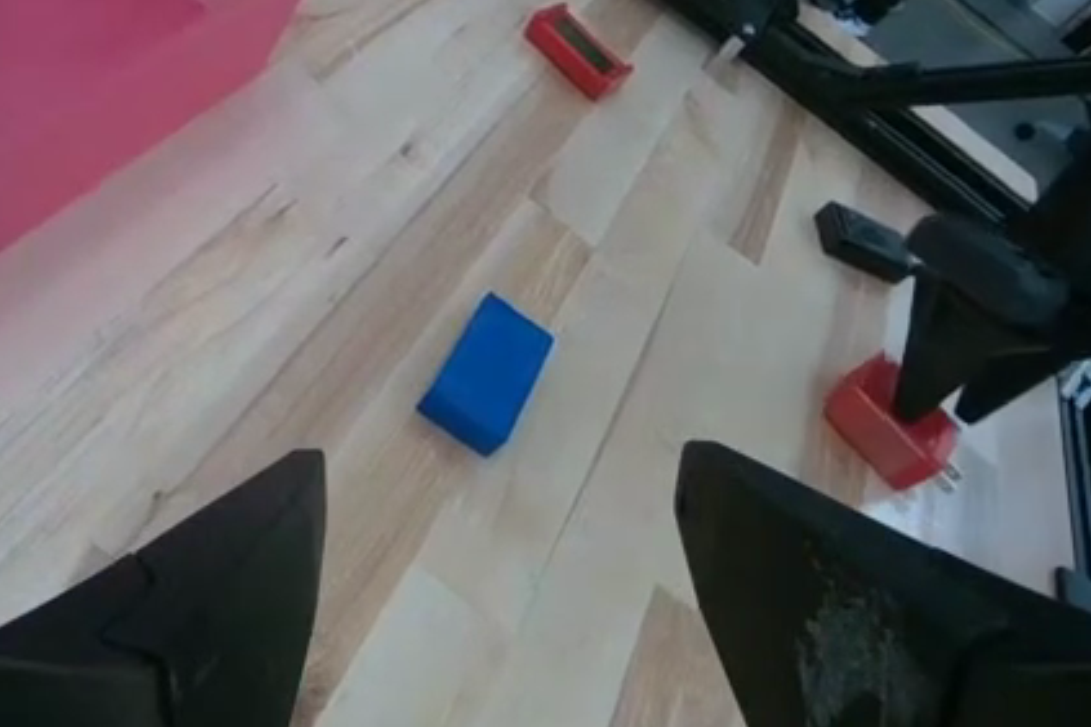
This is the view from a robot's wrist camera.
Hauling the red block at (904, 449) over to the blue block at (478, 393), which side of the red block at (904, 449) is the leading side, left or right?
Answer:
Left
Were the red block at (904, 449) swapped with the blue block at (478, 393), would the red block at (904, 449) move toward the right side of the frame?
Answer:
No
